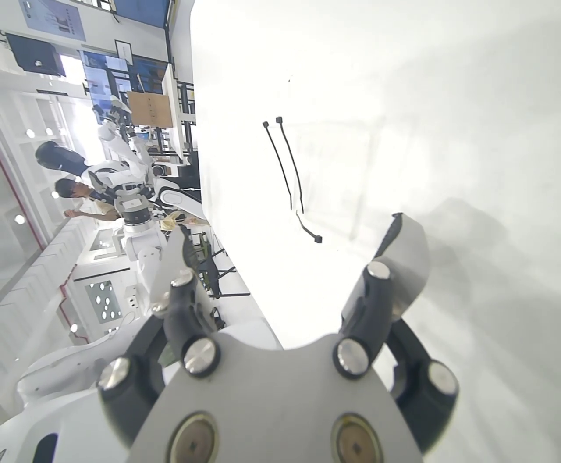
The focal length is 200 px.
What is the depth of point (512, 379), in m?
0.095
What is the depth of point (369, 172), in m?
0.142
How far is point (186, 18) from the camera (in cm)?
274.9
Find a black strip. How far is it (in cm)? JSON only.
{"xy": [98, 275], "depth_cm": 444.4}
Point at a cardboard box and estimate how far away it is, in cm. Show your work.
Pixel: (150, 110)
Edge pixels: (148, 125), (151, 93)
Apparent size = sqrt((151 - 148)^2 + (125 - 93)^2) = 32 px
True size ≈ 23.5 cm
Distance from the camera = focal length * true size / apparent size = 200 * 23.5 / 32 = 146.9 cm
